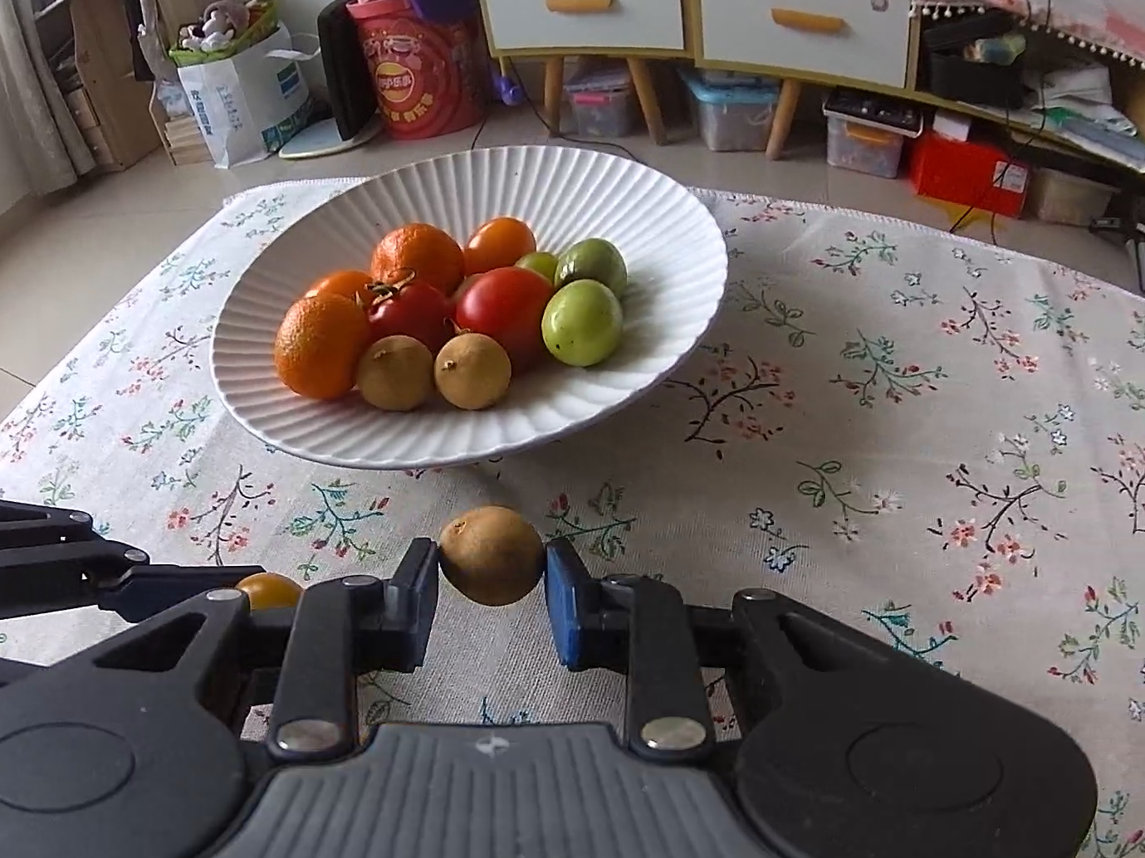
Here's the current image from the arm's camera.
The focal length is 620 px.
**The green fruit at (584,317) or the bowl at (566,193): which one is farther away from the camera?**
the bowl

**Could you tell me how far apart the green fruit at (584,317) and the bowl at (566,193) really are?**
12.0 centimetres

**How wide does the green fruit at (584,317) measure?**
2.6 centimetres

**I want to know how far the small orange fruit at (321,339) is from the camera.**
19.7 centimetres

